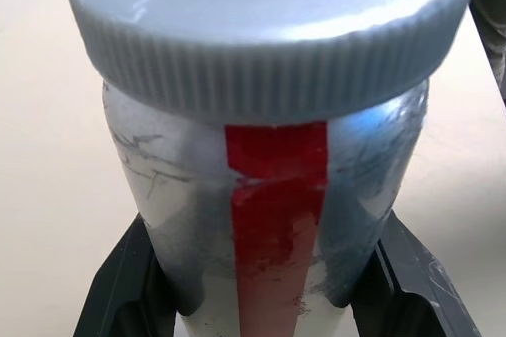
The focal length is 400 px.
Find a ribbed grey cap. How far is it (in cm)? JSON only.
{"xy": [212, 34], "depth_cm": 4.4}
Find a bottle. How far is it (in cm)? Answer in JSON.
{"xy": [265, 71], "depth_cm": 4.4}
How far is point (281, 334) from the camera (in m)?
0.09
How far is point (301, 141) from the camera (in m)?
0.05
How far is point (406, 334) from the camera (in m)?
0.08
